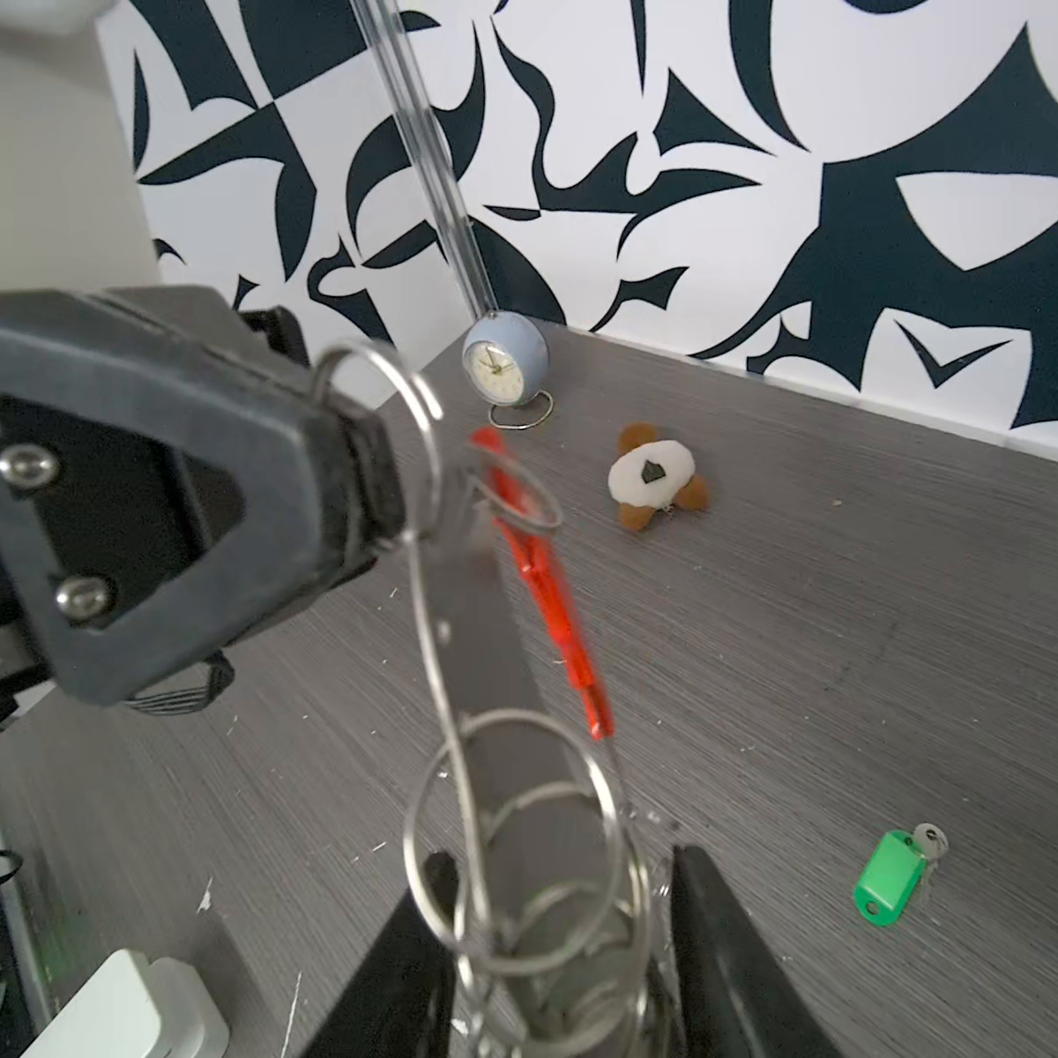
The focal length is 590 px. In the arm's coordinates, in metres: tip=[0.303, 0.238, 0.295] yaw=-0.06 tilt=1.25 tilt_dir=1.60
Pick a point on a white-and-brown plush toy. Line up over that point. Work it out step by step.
White-and-brown plush toy: pixel (657, 476)
Where the gripper would land: (561, 873)
Error right in the image ≈ 0.018 m
Error up in the image ≈ 0.353 m
Image right, in the arm's axes = (cos(yaw), sin(yaw)) = (cos(-0.06), sin(-0.06)) = (0.998, -0.060)
Image up, in the arm's axes = (-sin(yaw), cos(yaw)) = (0.060, 0.998)
Move = error right · image right + error up · image up = 0.018 · (0.998, -0.060) + 0.353 · (0.060, 0.998) = (0.039, 0.351) m
New position = tip + move = (0.303, 0.238) + (0.039, 0.351) = (0.342, 0.589) m
Distance to move = √(0.039² + 0.351²) = 0.353 m
Lined up to begin with (within 0.02 m)? 0.353 ≥ 0.02, so no
